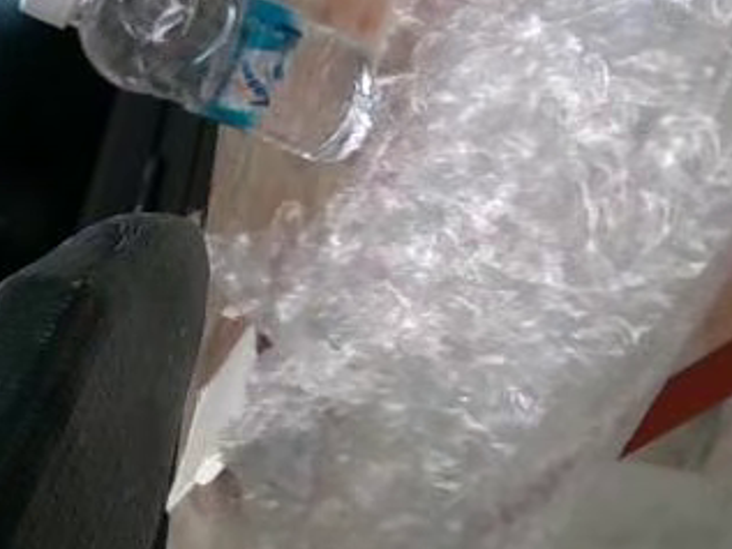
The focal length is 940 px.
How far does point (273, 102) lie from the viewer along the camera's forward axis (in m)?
0.35

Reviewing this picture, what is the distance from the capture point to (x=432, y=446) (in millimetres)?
141

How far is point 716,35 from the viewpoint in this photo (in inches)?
6.08

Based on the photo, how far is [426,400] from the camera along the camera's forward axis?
142mm

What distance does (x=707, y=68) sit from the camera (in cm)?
15.4

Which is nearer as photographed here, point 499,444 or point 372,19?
point 499,444

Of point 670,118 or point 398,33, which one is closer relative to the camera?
point 670,118

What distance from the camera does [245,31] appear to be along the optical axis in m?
0.34

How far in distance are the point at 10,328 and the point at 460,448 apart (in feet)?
0.28

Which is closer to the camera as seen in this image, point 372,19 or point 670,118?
point 670,118

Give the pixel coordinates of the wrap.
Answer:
(564, 192)

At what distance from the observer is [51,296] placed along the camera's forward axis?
2.88 inches

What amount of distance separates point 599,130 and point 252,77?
21.5 centimetres

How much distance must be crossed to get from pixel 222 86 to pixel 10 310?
11.19 inches

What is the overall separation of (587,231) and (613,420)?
2.9 centimetres

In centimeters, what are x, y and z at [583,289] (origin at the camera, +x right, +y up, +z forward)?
(3.3, -0.2, 14.2)

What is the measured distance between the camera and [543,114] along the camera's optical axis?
15.6cm

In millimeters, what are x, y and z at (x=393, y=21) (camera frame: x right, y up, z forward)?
(11, 103, 369)
